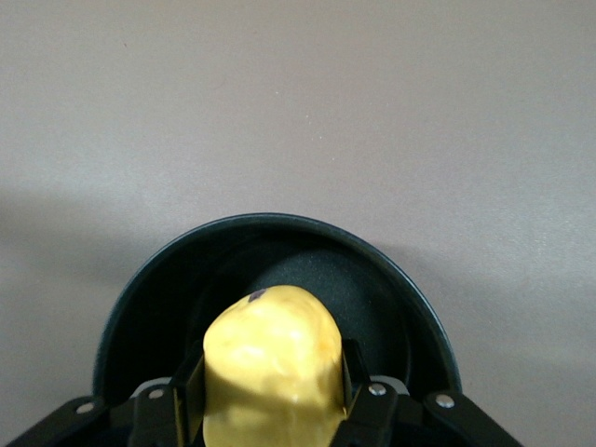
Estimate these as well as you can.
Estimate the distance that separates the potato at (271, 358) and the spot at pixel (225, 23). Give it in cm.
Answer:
It comes to 24.7 cm.
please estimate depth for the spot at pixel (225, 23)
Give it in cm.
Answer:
Its depth is about 26.7 cm.
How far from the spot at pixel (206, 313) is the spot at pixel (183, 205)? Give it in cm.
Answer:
Approximately 8.0 cm.
